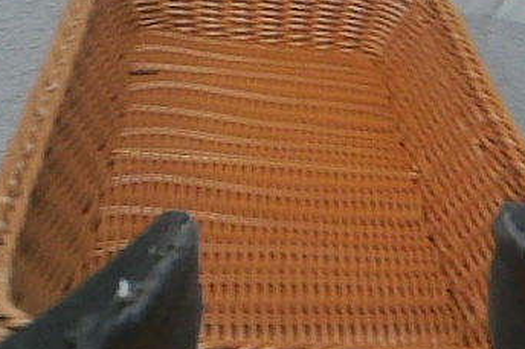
Straight-line distance, gripper fingertips to the brown wicker basket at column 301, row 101?
a: 3867 mm
b: 1759 mm
c: 364 mm
d: 800 mm
Answer: c: 364 mm
